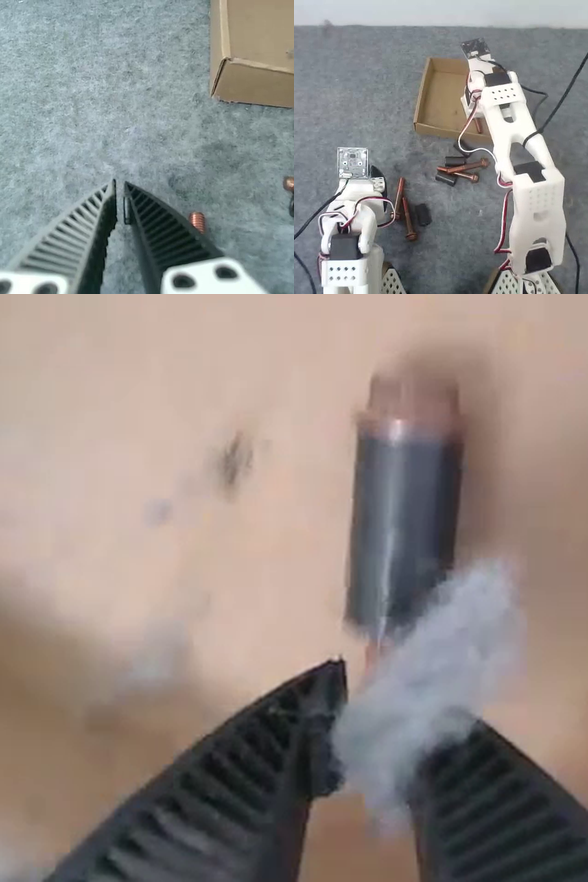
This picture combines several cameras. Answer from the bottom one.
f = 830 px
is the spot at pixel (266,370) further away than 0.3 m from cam No.
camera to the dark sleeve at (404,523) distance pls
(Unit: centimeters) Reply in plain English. The dark sleeve at (404,523) sits 14.5 cm from the camera.
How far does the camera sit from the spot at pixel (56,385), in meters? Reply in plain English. The spot at pixel (56,385) appears at a camera distance of 0.159 m.
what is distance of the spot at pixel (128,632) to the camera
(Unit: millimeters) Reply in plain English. The spot at pixel (128,632) appears at a camera distance of 167 mm.
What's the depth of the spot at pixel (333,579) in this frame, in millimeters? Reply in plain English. Measured from the camera, the spot at pixel (333,579) is 159 mm away.
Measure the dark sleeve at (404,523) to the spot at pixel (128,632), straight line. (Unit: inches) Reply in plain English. The actual distance between the dark sleeve at (404,523) and the spot at pixel (128,632) is close to 2.3 in.
